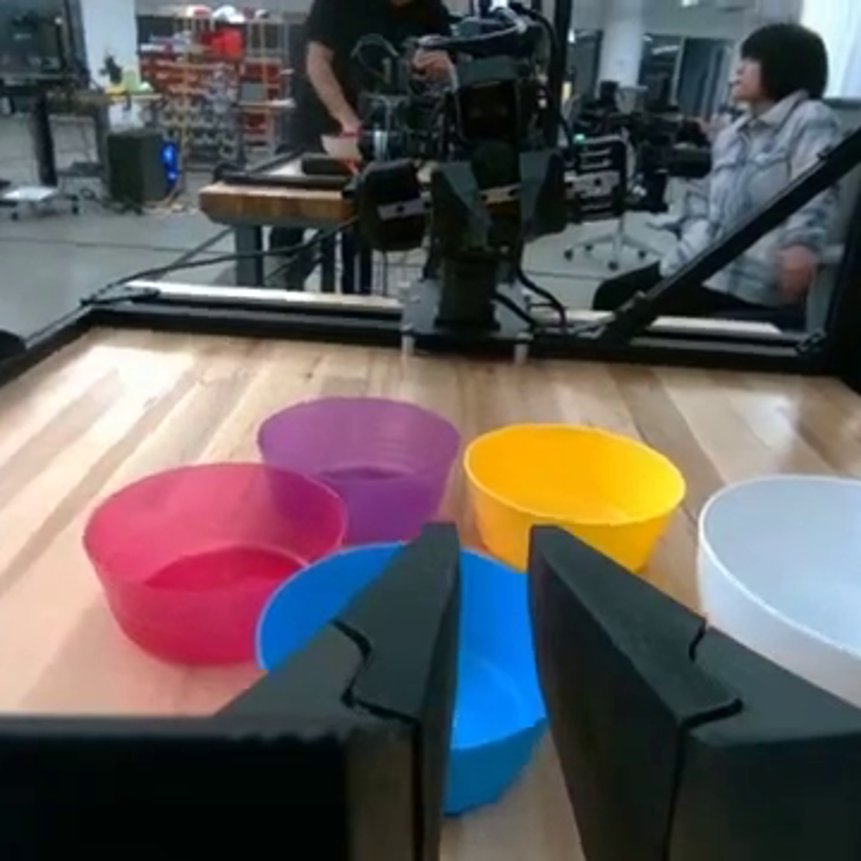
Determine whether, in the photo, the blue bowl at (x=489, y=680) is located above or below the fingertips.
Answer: below
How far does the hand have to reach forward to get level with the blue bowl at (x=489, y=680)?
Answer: 18.8 centimetres
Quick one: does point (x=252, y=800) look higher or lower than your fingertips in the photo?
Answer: lower
